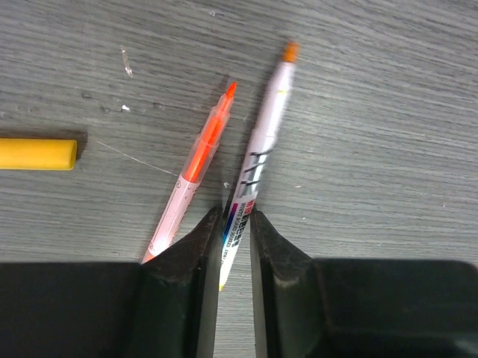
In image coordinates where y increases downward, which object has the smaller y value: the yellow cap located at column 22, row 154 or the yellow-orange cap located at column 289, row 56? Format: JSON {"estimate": "the yellow-orange cap"}
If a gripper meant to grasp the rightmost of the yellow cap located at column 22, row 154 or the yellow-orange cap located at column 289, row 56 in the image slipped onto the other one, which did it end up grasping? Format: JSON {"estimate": "the yellow cap"}
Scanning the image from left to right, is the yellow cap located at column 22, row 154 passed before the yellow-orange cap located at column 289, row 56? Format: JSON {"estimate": "yes"}
